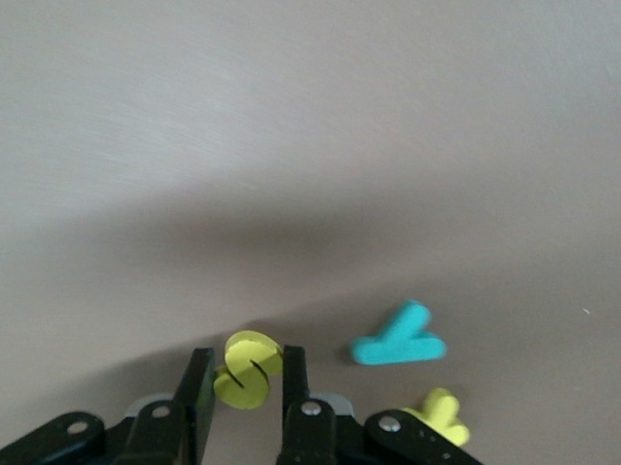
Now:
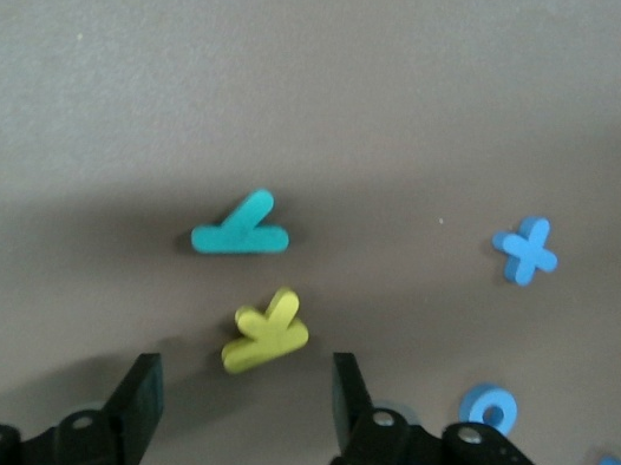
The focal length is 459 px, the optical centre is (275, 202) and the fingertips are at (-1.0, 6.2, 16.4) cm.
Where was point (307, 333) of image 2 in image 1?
[467, 432]
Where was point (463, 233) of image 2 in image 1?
[611, 321]
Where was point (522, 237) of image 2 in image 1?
out of view
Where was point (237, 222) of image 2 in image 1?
[395, 335]
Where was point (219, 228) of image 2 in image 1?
[377, 341]
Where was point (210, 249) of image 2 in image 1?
[371, 360]
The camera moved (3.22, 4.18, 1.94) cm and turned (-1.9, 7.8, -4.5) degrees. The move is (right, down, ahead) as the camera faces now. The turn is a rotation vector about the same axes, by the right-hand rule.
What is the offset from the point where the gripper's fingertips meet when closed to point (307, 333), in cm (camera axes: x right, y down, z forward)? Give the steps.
Match in image 1: (467, 432)
Lens distortion: small
Corrected for the turn = (467, 432) rotated by (1.9, -7.8, 4.5) degrees = (378, 415)
Parallax in y = 415 - 333 = 82 px
Pixels from centre = 415 - 202 = 213 px
Depth = (focal length * move down - pixels from centre * move ahead) / parallax = (459 * 4.18 - 213 * 1.94) / 82 = (1918.62 - 413.22) / 82 = 1505.4 / 82 = 18.4 cm
Right of the camera = (x - centre x) * depth / focal length = (307 - 275) * 18.4 / 459 = 1.3 cm
Down from the camera = (y - centre y) * depth / focal length = (333 - 202) * 18.4 / 459 = 5.3 cm
From the fingertips = (right, down, depth) - fingertips = (1.3, 5.3, 18.4) - (-1.0, 6.2, 16.4) = (2.3, -0.9, 2.0) cm
Would the fingertips close on that exact spot? no
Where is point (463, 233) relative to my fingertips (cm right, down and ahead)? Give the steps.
Match in image 1: (611, 321)
Lens distortion: small
Corrected for the turn = (611, 321) rotated by (1.9, -7.8, 4.5) degrees = (512, 317)
Parallax in y = 317 - 233 = 84 px
Pixels from centre = 317 - 202 = 115 px
Depth = (focal length * move down - pixels from centre * move ahead) / parallax = (459 * 4.18 - 115 * 1.94) / 84 = (1918.62 - 223.1) / 84 = 1695.52 / 84 = 20.2 cm
Right of the camera = (x - centre x) * depth / focal length = (463 - 275) * 20.2 / 459 = 8.3 cm
Down from the camera = (y - centre y) * depth / focal length = (233 - 202) * 20.2 / 459 = 1.4 cm
From the fingertips = (right, down, depth) - fingertips = (8.3, 1.4, 20.2) - (-1.0, 6.2, 16.4) = (9.3, -4.8, 3.8) cm
Would the fingertips close on that exact spot? no
